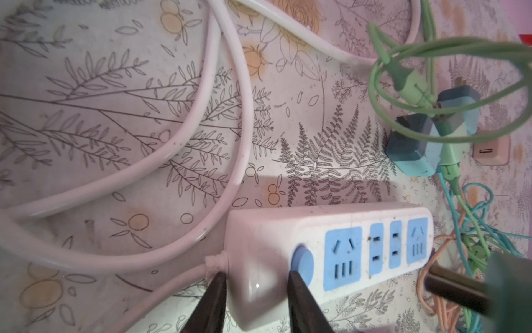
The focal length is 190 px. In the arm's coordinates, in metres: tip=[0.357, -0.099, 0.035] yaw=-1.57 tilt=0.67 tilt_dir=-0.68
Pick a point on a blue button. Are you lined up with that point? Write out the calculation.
Blue button: pixel (302, 263)
Where the gripper would land if lowered vertically: (259, 278)
Offset right in the image ~ 0.014 m
Offset up in the image ~ 0.010 m
Image right, in the arm's axes = (cos(yaw), sin(yaw)) = (cos(-1.57), sin(-1.57)) = (0.001, -1.000)
Image up, in the arm's axes = (-sin(yaw), cos(yaw)) = (1.000, 0.001)
Move = offset right * image right + offset up * image up = 0.014 * (0.001, -1.000) + 0.010 * (1.000, 0.001) = (0.010, -0.014) m
Target = tip + move = (0.357, -0.099) + (0.010, -0.014) = (0.367, -0.113) m
Distance to move = sqrt(0.010**2 + (-0.014)**2) = 0.017 m
Lined up (within 0.02 m)? 0.017 < 0.02, so yes
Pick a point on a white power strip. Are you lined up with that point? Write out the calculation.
White power strip: pixel (259, 231)
Where the gripper would land if lowered vertically: (259, 278)
Offset right in the image ~ -0.006 m
Offset up in the image ~ 0.026 m
Image right, in the arm's axes = (cos(yaw), sin(yaw)) = (cos(-1.57), sin(-1.57)) = (0.001, -1.000)
Image up, in the arm's axes = (-sin(yaw), cos(yaw)) = (1.000, 0.001)
Move = offset right * image right + offset up * image up = -0.006 * (0.001, -1.000) + 0.026 * (1.000, 0.001) = (0.026, 0.006) m
Target = tip + move = (0.357, -0.099) + (0.026, 0.006) = (0.383, -0.093) m
Distance to move = sqrt(0.026**2 + 0.006**2) = 0.027 m
Lined up (within 0.02 m)? 0.027 >= 0.02, so no
